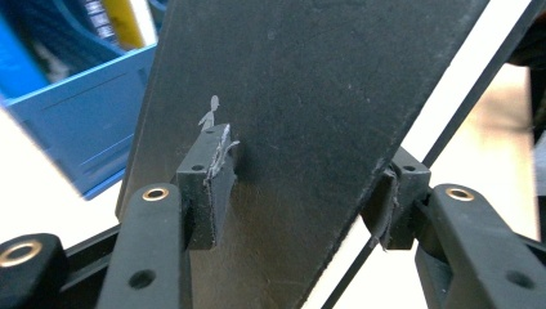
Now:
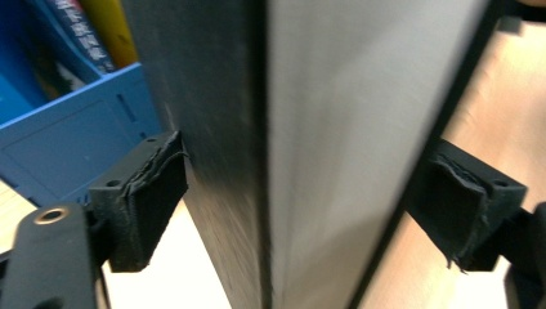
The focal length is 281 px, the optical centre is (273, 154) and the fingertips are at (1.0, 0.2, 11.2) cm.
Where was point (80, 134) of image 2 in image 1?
[105, 103]
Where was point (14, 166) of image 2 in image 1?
[48, 129]
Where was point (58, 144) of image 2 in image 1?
[86, 111]
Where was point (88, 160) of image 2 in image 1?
[109, 128]
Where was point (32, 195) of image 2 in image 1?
[60, 157]
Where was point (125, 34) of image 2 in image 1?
[120, 16]
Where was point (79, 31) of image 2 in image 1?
[92, 10]
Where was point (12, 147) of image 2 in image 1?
[47, 110]
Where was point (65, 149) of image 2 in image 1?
[91, 117]
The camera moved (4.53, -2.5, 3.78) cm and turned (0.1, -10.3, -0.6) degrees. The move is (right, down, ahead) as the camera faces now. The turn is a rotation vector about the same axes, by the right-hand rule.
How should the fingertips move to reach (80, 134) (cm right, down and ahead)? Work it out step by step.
In image 1: (105, 103)
Lens distortion: small
Corrected for the turn = (105, 103) rotated by (-0.1, 10.3, 0.6) degrees = (168, 106)
Parallax in x = 168 - 80 = 88 px
Pixels from centre = 168 - 273 = -105 px
Depth = (focal length · move right - pixels from centre · move ahead) / parallax = (281 · 4.53 - (-105) · 3.78) / 88 = (1272.93 - (-396.9)) / 88 = 1669.83 / 88 = 19.0 cm
Right of the camera ≈ -13.2 cm
Down from the camera ≈ -1.4 cm
Offset = (right, down, depth) - fingertips = (-13.2, -1.4, 19.0) - (1.0, 0.2, 11.2) = (-14.2, -1.6, 7.8) cm
Between the fingers? no
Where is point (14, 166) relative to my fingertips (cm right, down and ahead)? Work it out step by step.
In image 1: (48, 129)
Lens distortion: small
Corrected for the turn = (48, 129) rotated by (-0.1, 10.3, 0.6) degrees = (121, 130)
Parallax in x = 121 - 14 = 107 px
Pixels from centre = 121 - 273 = -152 px
Depth = (focal length · move right - pixels from centre · move ahead) / parallax = (281 · 4.53 - (-152) · 3.78) / 107 = (1272.93 - (-574.56)) / 107 = 1847.49 / 107 = 17.3 cm
Right of the camera ≈ -16.1 cm
Down from the camera ≈ 0.7 cm
Offset = (right, down, depth) - fingertips = (-16.1, 0.7, 17.3) - (1.0, 0.2, 11.2) = (-17.1, 0.5, 6.1) cm
Between the fingers? no
